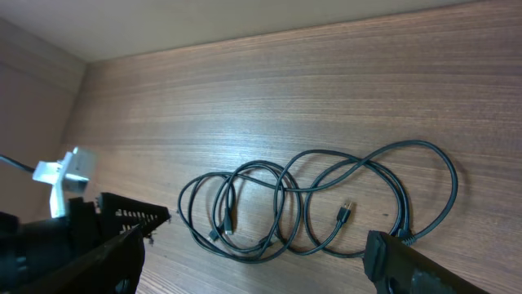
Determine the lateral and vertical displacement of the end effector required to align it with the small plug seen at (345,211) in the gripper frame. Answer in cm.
Aligning the claw with the small plug seen at (345,211) in the gripper's frame takes 11.9 centimeters right and 16.2 centimeters down.
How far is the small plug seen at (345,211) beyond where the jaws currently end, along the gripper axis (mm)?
About 224 millimeters.
